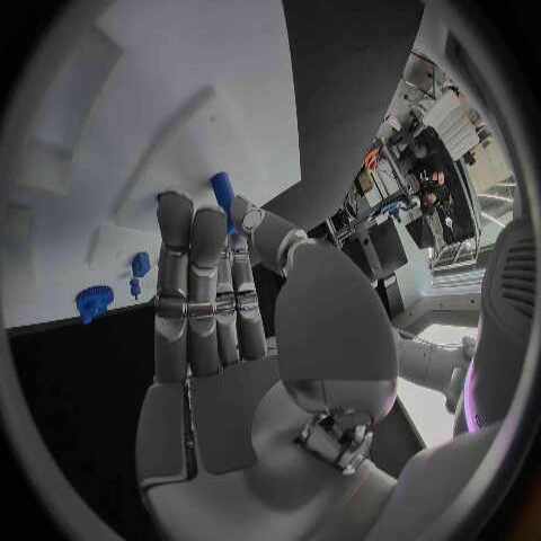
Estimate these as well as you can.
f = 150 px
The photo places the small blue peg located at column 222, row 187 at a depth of 11.2 centimeters.
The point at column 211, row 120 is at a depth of 7.4 centimeters.
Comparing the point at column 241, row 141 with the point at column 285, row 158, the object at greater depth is the point at column 285, row 158.
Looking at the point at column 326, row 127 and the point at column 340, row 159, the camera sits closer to the point at column 326, row 127.
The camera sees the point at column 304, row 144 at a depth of 14.8 centimeters.
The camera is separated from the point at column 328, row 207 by 42.2 centimeters.
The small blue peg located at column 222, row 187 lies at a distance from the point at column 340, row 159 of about 20.0 centimeters.
